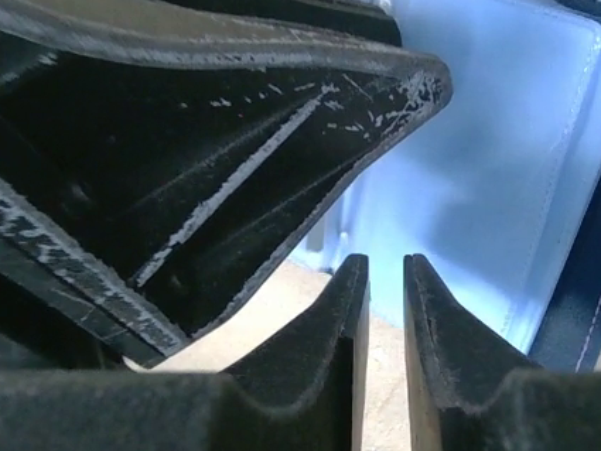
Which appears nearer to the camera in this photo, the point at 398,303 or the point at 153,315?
the point at 153,315

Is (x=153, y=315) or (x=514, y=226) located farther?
(x=514, y=226)

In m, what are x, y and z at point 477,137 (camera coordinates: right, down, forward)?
(0.045, -0.022, 0.151)

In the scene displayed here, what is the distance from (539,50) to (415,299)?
2.66 inches

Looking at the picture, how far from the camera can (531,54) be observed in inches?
5.33

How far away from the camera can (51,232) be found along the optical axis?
0.092 metres

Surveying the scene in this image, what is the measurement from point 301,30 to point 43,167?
0.163 ft

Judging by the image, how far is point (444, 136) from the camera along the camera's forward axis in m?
0.157

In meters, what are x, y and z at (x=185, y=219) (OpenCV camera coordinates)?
(-0.019, -0.001, 0.110)

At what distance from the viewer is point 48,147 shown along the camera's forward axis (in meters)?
0.099

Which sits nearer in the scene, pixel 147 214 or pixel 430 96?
pixel 147 214

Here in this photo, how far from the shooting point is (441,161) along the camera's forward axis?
160mm

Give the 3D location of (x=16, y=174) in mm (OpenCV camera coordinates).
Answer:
(-38, -7, 89)

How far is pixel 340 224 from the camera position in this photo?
19.2 cm

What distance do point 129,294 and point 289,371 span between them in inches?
1.51

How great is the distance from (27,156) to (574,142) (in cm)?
11.1

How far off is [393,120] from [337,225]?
2.67 inches

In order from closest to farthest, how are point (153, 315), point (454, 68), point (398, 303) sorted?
point (153, 315) < point (454, 68) < point (398, 303)

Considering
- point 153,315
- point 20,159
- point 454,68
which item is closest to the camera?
point 20,159

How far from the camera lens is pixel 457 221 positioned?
16.3cm

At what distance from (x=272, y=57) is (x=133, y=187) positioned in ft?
0.107

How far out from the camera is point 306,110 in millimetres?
116

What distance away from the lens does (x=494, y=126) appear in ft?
0.481
